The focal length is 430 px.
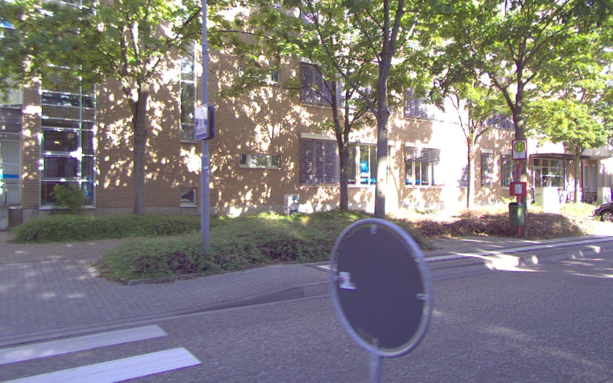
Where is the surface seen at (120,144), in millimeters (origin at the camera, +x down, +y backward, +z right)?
(-1736, -16168, -7231)

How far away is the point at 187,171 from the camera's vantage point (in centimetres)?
1775

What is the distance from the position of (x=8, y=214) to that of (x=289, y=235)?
1153 centimetres

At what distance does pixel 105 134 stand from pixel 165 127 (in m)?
2.36

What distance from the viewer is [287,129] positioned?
21.2 m

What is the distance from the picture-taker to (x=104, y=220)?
11.7m

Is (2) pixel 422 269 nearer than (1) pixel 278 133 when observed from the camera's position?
Yes

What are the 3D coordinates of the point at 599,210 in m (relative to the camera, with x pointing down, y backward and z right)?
(0.88, -22.31, 14.52)

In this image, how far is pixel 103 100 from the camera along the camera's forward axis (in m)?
15.8

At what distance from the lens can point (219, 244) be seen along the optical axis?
8.10 m

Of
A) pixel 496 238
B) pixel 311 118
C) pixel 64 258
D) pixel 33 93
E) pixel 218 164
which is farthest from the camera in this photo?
pixel 311 118

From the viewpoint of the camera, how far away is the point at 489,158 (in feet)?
102

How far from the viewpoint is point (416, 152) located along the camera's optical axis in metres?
26.6

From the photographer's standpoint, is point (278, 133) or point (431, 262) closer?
point (431, 262)

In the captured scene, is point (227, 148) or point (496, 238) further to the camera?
point (227, 148)

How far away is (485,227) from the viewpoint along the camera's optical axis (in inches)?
573

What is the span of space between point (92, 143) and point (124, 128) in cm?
128

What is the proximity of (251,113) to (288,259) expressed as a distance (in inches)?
504

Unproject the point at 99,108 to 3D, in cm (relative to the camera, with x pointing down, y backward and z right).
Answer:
(-305, -1573, -785)

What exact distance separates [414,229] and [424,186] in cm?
1654

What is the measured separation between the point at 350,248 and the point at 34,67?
9924 mm

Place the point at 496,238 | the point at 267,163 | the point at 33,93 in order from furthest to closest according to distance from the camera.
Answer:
1. the point at 267,163
2. the point at 33,93
3. the point at 496,238

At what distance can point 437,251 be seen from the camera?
33.2 ft
